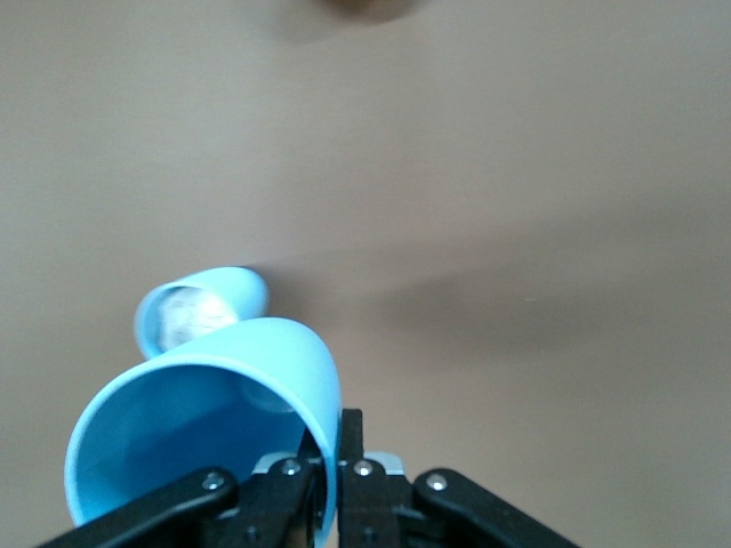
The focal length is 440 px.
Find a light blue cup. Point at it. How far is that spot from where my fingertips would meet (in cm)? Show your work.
Where the fingertips would meet: at (339, 436), depth ~ 16.4 cm
Light blue cup: at (232, 396), depth ~ 22.7 cm
Ahead = object depth - fingertip depth = 22.7 - 16.4 = 6.3 cm
Right of the fingertips ~ -5.9 cm
Down from the fingertips ~ 0.3 cm
Total distance = sqrt(ahead**2 + right**2 + down**2) = sqrt(6.3**2 + (-5.9)**2 + 0.3**2) = 8.6 cm
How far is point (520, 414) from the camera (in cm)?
43.1
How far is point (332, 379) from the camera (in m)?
0.186
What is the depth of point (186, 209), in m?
0.403
